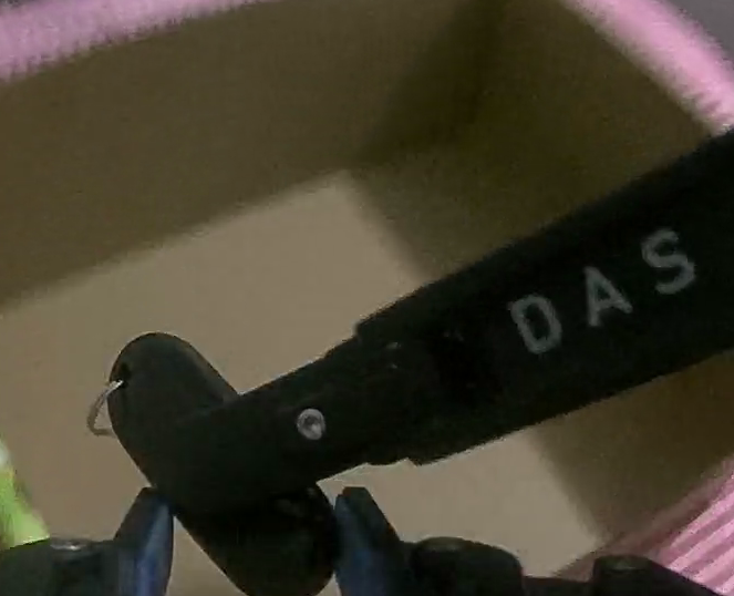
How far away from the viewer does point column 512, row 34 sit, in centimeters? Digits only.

33.4

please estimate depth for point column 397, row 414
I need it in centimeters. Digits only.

10.0

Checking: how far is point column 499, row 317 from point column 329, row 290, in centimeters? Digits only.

25.2

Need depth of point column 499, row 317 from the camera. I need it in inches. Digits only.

3.5

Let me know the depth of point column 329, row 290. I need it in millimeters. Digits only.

339

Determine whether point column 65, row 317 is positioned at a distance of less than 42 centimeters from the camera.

Yep.

